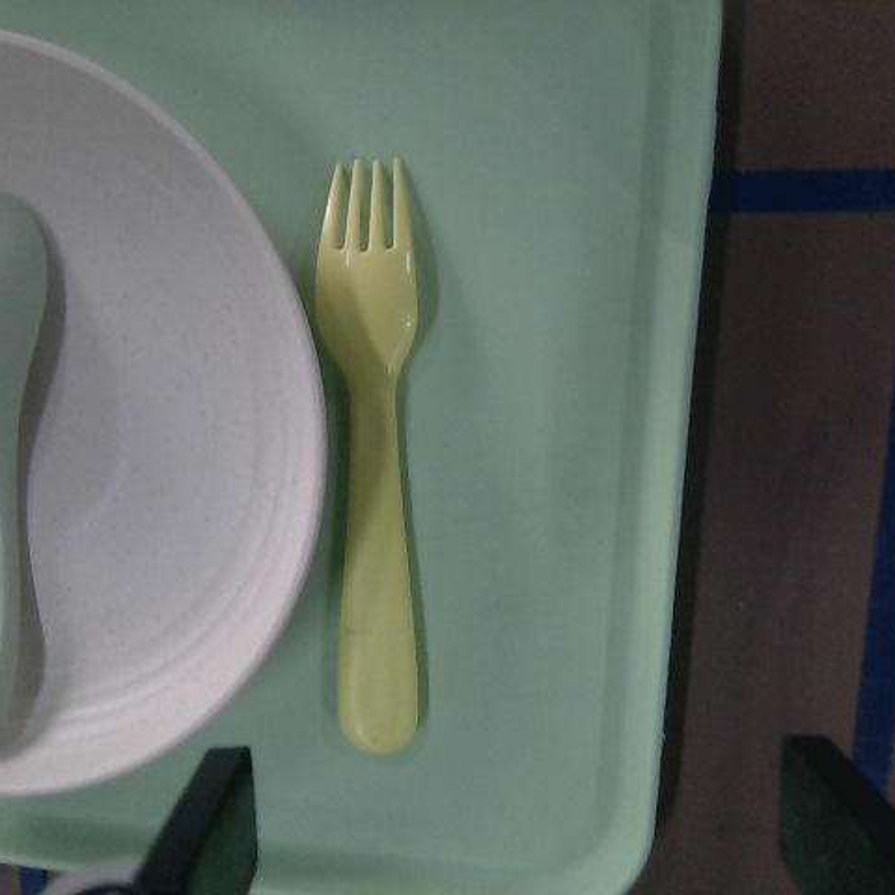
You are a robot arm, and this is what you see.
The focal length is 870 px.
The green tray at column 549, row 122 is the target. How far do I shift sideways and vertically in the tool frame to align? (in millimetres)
The in-plane displacement from the gripper axis to the green tray at column 549, row 122 amounts to 12 mm to the right and 132 mm up.
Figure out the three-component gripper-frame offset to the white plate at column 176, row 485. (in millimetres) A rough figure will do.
It needs 86 mm to the left, 40 mm up and 76 mm forward.
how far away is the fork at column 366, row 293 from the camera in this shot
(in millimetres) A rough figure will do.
Approximately 212 mm.
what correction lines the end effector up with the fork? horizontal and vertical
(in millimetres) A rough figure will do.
32 mm to the left and 90 mm up, roughly.
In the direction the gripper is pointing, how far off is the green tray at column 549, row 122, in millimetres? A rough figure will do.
About 64 mm.
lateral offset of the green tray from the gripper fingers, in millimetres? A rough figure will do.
Roughly 12 mm to the right for the green tray.
